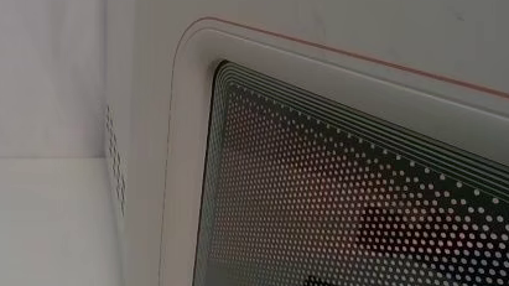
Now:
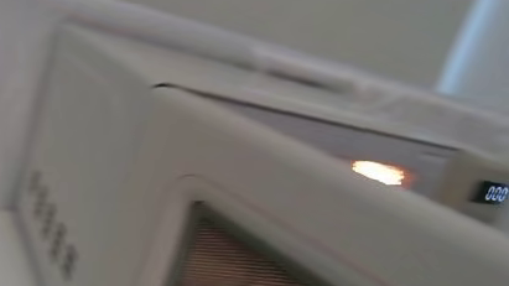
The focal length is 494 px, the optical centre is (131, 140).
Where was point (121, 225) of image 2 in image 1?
[140, 125]
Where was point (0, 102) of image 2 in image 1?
[63, 36]
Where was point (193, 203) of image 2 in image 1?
[214, 66]
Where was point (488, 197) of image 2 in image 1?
out of view
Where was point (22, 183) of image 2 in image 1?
[105, 125]
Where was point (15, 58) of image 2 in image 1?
out of view
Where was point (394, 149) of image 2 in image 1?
out of view
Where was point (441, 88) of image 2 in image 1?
out of view
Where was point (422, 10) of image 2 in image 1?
out of view
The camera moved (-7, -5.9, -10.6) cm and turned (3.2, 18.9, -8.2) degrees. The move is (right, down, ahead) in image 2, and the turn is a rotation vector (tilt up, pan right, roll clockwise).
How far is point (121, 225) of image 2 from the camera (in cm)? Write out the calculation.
Match in image 1: (140, 125)
Lens distortion: small
Corrected for the turn = (140, 125) rotated by (-3.2, -18.9, 8.2) degrees = (-27, 142)
Parallax in x = -27 - 121 = -148 px
Pixels from centre = -27 - 131 = -158 px
Depth = (focal length × move right - pixels from centre × move ahead) / parallax = (494 × (-7) - (-158) × (-10.6)) / (-148) = (-3458 - 1674.8) / (-148) = -5132.8 / (-148) = 34.7 cm
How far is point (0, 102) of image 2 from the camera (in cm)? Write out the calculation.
Match in image 1: (63, 36)
Lens distortion: small
Corrected for the turn = (63, 36) rotated by (-3.2, -18.9, 8.2) degrees = (-99, 34)
Parallax in x = -99 - 0 = -99 px
Pixels from centre = -99 - 131 = -230 px
Depth = (focal length × move right - pixels from centre × move ahead) / parallax = (494 × (-7) - (-230) × (-10.6)) / (-99) = (-3458 - 2438) / (-99) = -5896 / (-99) = 59.6 cm
